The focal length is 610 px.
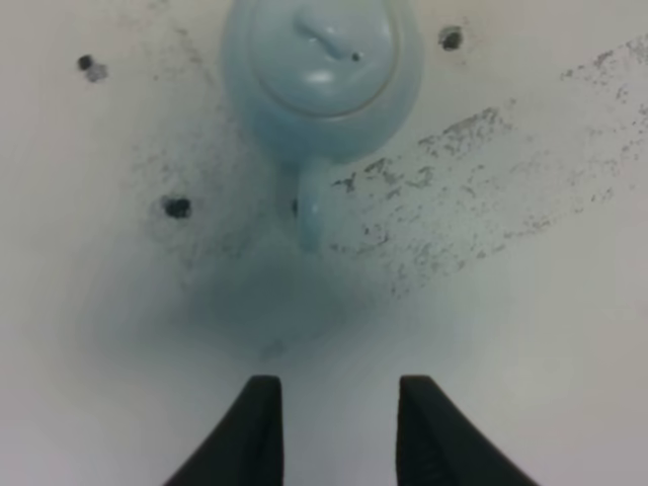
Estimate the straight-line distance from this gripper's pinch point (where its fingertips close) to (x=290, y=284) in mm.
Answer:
147

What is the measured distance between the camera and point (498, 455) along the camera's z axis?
0.298 ft

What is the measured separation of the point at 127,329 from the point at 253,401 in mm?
171

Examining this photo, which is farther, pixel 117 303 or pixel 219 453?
pixel 117 303

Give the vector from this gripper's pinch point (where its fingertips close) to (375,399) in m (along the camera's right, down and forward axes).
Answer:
(0.017, 0.037, 0.147)

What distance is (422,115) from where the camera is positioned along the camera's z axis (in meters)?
0.269

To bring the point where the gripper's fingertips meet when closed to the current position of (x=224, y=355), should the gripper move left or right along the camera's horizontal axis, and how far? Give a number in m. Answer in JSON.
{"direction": "left", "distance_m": 0.049}

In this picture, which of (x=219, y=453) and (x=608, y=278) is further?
(x=608, y=278)

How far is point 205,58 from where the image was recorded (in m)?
0.264

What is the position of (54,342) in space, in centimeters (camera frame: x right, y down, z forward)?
(-11.7, 4.1, 26.4)

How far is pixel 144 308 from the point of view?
10.45 inches

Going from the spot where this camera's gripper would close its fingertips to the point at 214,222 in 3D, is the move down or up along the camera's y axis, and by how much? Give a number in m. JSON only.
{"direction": "up", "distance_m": 0.041}

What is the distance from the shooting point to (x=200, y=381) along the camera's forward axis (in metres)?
0.267

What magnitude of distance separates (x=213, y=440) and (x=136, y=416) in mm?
186

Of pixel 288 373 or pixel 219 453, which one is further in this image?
pixel 288 373

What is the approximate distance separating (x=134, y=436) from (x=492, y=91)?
0.708 ft

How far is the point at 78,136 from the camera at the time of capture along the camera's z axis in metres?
0.263

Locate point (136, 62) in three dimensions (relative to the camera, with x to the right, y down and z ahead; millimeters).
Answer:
(-82, -79, 263)

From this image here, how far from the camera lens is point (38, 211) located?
0.862 feet

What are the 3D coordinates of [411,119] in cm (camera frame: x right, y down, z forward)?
(3.6, -5.6, 26.9)

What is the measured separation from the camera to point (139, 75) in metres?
0.263

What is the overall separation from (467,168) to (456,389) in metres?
0.097

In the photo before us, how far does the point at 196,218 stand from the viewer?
10.46 inches

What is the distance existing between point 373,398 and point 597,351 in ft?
0.334

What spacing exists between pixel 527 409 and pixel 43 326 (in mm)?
213
